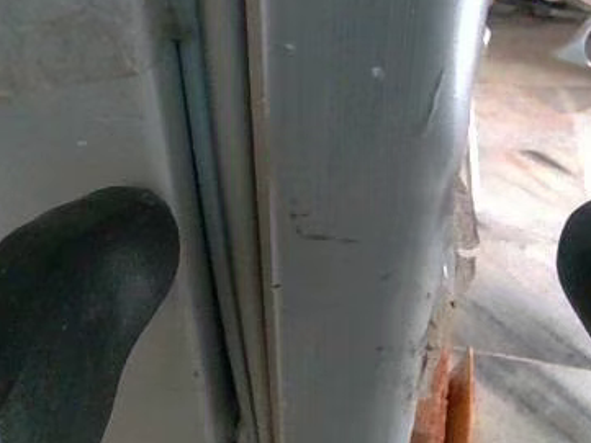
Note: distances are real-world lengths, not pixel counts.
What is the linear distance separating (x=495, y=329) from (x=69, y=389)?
1011 mm

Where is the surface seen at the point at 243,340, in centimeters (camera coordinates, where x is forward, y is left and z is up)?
(12.4, 0.9, -2.2)

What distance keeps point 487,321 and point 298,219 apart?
0.99m

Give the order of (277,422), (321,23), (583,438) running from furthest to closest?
(583,438) > (277,422) > (321,23)

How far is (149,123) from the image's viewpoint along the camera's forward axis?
94 mm

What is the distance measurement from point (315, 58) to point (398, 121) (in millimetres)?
14

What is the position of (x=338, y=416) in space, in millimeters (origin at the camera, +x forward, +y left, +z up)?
(128, -8, -37)

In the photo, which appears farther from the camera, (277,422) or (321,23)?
(277,422)

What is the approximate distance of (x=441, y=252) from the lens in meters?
0.10

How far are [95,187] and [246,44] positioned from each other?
0.116ft

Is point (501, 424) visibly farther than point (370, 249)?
Yes

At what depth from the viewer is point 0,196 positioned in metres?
0.11

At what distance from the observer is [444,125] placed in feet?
0.28

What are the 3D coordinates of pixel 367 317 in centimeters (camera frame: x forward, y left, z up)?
(10.9, -1.2, -1.6)

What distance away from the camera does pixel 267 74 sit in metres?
0.08

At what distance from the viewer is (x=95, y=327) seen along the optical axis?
0.08m

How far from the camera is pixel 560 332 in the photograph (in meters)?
1.01

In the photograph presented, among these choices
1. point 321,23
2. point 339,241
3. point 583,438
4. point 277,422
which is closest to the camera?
point 321,23

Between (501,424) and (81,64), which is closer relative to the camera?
(81,64)

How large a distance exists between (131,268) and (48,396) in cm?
2.5

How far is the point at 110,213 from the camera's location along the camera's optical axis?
0.09 m

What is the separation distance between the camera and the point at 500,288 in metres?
1.08
